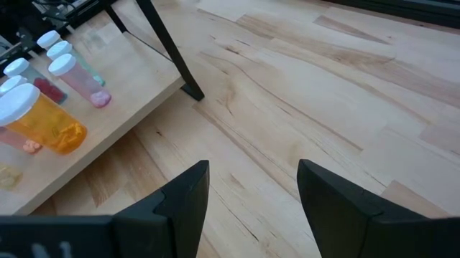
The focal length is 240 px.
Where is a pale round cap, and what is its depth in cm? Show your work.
Location: (61, 49)
Edges: (47, 55), (71, 44)
Size in pixels = √((71 - 47)² + (55 - 44)²) = 26 px
True size ≈ 2.9 cm
Depth = focal length × true size / size in pixels = 240 × 2.9 / 26 = 26.8 cm
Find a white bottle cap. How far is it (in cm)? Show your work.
Location: (61, 65)
Edges: (51, 73), (73, 56)
Size in pixels = √((73 - 51)² + (73 - 56)²) = 28 px
True size ≈ 2.7 cm
Depth = focal length × true size / size in pixels = 240 × 2.7 / 28 = 23.1 cm
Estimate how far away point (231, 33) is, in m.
0.361
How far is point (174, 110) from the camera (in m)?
0.300
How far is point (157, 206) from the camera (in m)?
0.064
